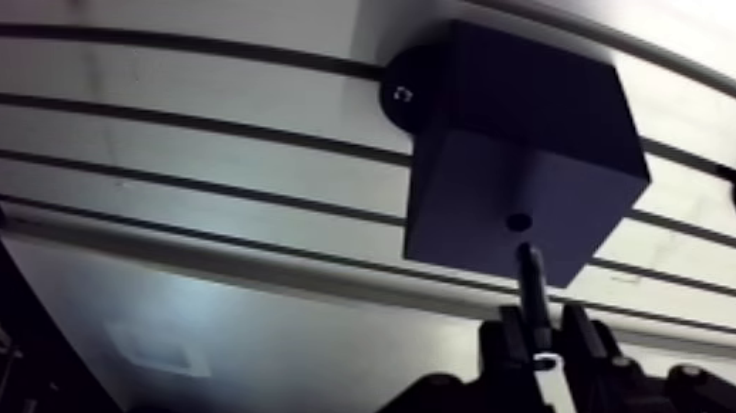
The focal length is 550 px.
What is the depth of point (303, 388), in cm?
51.0
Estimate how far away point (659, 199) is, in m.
0.289
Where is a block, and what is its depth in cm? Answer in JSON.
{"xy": [520, 134], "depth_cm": 17.5}
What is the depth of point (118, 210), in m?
0.312
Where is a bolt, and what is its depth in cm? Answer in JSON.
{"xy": [532, 280], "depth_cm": 18.7}
